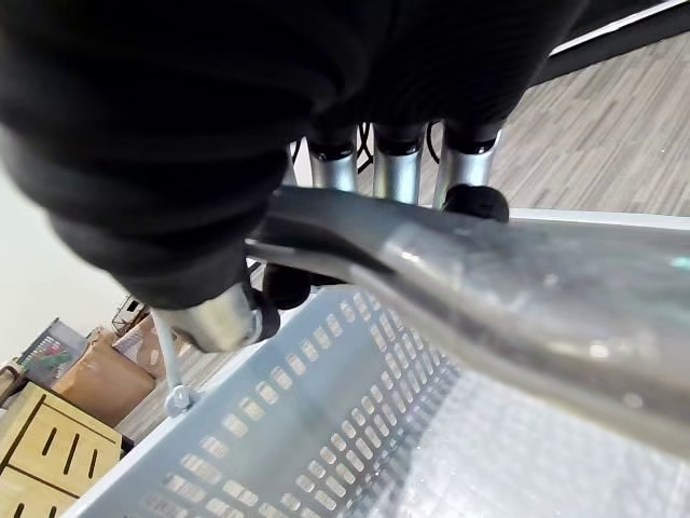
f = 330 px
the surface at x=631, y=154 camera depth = 36.5 in.
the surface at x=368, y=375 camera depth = 10.8 in.
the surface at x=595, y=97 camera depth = 49.3 in.
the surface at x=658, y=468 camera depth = 8.3 in.
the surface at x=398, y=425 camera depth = 11.7 in.
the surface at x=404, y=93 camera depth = 3.0 in.
